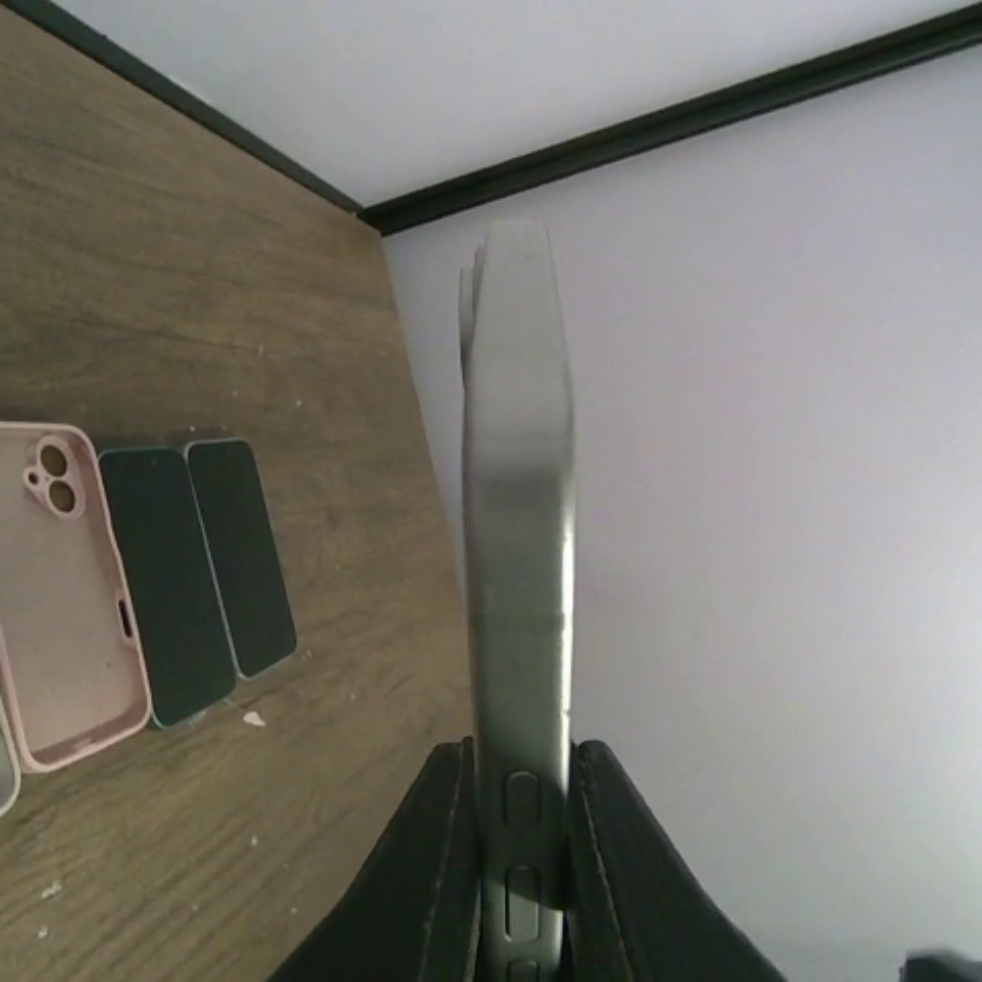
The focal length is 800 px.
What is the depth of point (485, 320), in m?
0.077
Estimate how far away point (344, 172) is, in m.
0.816
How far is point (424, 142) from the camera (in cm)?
78.7
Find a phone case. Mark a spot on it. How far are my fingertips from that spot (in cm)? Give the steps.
Where the fingertips would meet: pixel (520, 790), depth: about 9.5 cm
Phone case: pixel (23, 481), depth: about 36.1 cm
Forward = object depth - fingertip depth = 36.1 - 9.5 = 26.6 cm
Right of the fingertips: about -22.4 cm
Down from the fingertips: about -4.2 cm
Straight-line distance = sqrt(forward^2 + right^2 + down^2) = sqrt(26.6^2 + (-22.4)^2 + (-4.2)^2) = 35.0 cm
